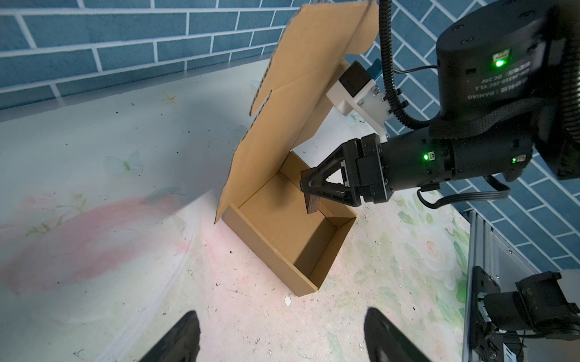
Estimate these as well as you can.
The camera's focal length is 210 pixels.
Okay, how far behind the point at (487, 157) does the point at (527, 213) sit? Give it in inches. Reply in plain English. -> Just about 16 inches.
